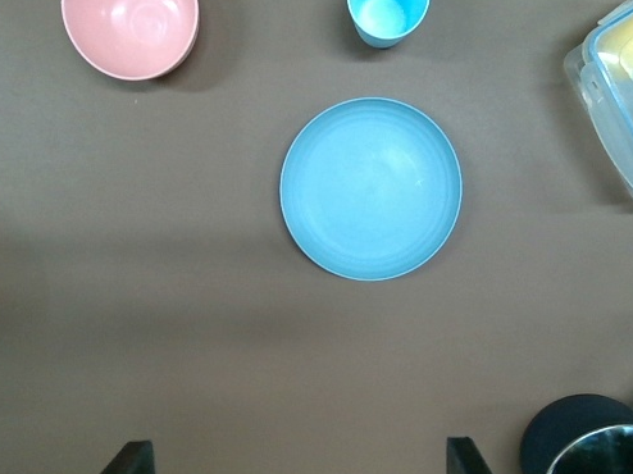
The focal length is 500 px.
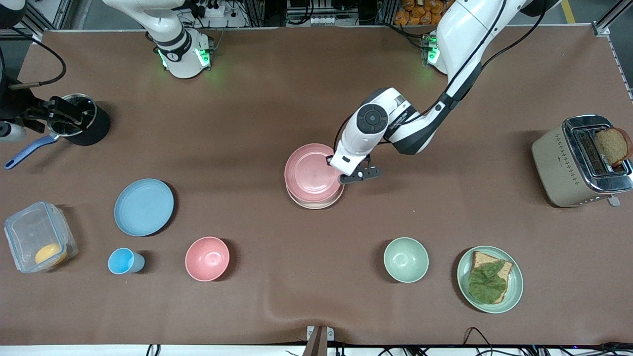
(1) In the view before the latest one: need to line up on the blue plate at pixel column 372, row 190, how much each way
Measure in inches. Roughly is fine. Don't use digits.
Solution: two inches to the right; four inches up
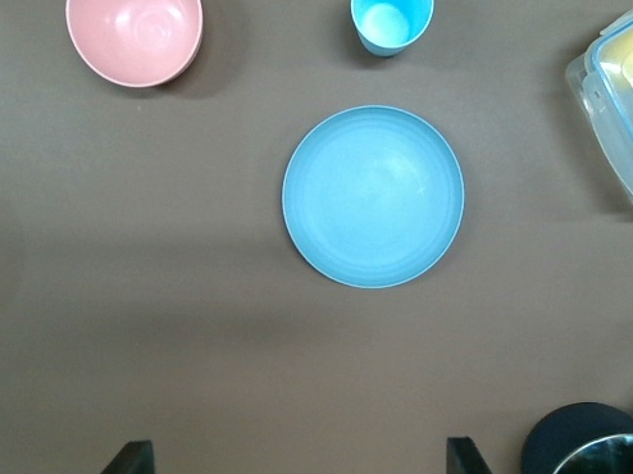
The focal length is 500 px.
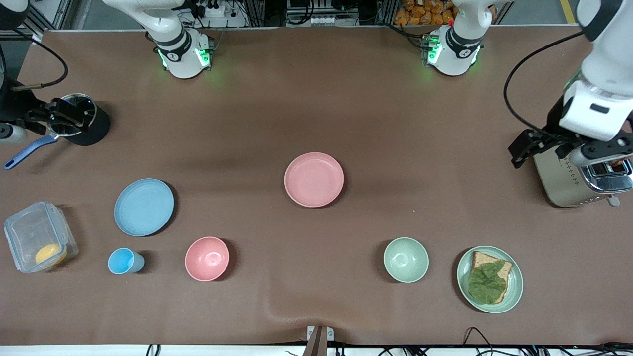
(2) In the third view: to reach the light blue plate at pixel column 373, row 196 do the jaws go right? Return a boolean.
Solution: true
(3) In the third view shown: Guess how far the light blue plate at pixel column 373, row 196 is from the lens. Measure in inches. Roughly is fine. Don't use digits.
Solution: twenty-two inches
